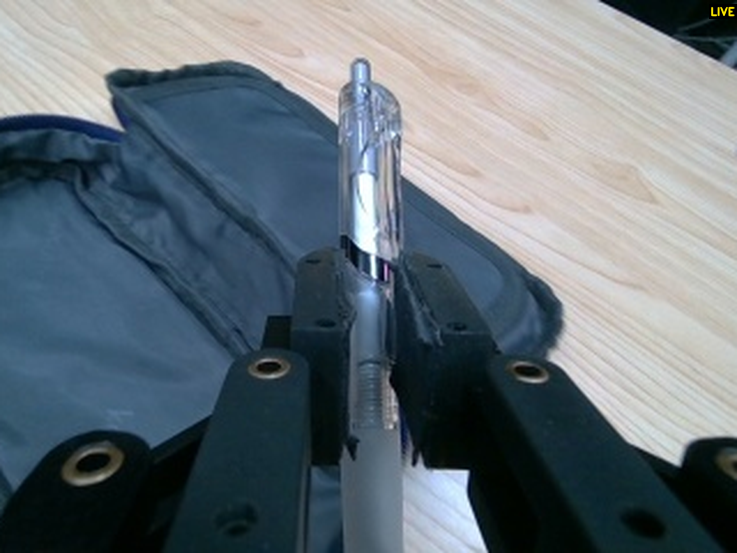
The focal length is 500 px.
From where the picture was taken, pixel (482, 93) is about 0.31 metres away.
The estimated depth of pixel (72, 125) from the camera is 0.21 metres.
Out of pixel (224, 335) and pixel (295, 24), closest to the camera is pixel (224, 335).
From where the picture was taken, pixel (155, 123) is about 0.21 metres away.
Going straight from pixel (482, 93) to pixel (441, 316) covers 0.27 metres.
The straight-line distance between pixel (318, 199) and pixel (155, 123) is 0.08 metres.
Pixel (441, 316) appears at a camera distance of 0.08 metres.
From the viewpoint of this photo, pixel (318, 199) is 0.21 metres away.
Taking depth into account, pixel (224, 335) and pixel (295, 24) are 0.23 metres apart.
